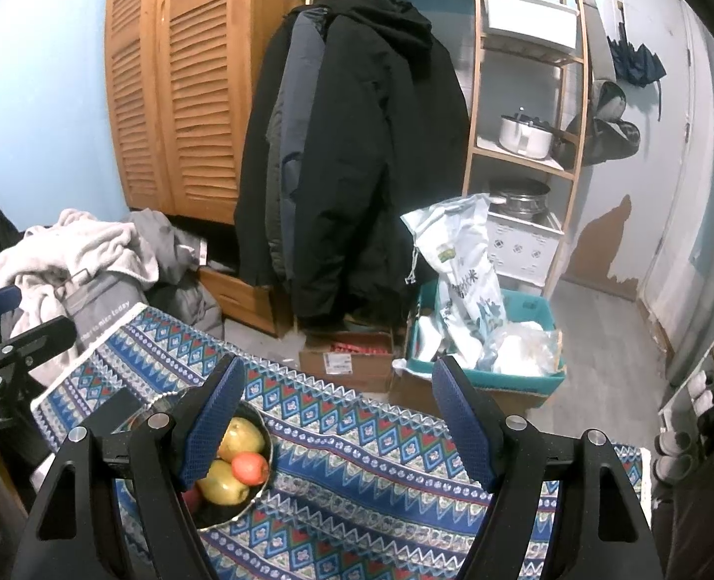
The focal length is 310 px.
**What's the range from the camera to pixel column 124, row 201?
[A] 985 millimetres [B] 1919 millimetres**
[A]

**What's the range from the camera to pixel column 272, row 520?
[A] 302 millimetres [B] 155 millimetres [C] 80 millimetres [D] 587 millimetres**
[A]

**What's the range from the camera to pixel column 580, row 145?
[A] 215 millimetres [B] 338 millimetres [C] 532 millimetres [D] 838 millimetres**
[C]

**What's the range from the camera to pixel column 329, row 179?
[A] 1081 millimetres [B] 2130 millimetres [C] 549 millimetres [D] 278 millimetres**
[C]

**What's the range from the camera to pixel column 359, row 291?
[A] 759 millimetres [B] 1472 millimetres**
[A]

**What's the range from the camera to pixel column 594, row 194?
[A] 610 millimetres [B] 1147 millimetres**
[B]

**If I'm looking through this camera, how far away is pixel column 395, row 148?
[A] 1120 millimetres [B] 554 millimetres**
[B]

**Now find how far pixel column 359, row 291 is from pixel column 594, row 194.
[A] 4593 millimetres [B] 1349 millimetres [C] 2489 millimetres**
[B]

